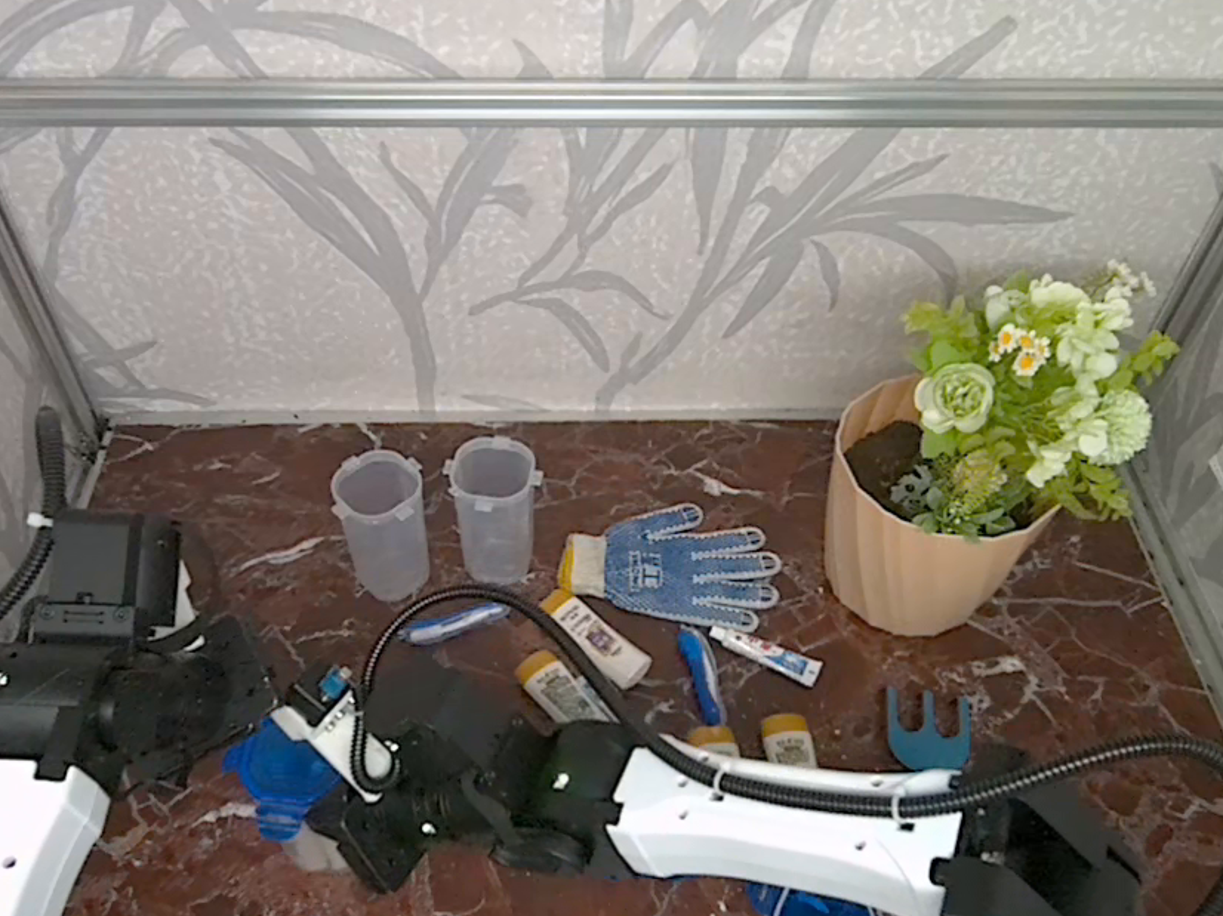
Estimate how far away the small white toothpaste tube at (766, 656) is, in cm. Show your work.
Actual size ≈ 11.4 cm
Opposite edges: (709, 635), (824, 678)
Size in the image = √((824 − 709)² + (678 − 635)²) = 123 px
Focal length ≈ 1090 px
Depth = focal length × actual size ÷ size in the image = 1090 × 11.4 ÷ 123 = 101.0 cm
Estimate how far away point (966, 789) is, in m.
0.504
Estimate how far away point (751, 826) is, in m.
0.537
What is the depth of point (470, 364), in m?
1.224
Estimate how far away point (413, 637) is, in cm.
104.1
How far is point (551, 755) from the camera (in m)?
0.631
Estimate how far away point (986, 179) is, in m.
1.055
